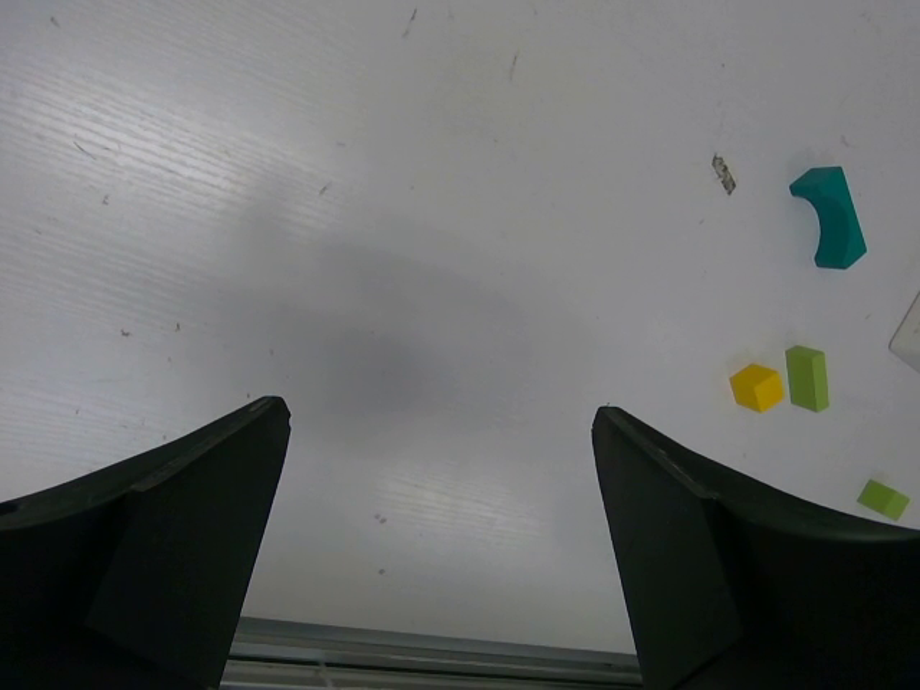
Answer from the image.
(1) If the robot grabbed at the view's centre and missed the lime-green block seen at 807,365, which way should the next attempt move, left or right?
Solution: right
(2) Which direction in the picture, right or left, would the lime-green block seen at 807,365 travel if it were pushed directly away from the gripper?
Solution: right
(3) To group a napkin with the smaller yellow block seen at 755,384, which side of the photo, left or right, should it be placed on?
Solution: right
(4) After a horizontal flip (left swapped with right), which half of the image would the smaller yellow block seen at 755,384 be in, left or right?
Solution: left
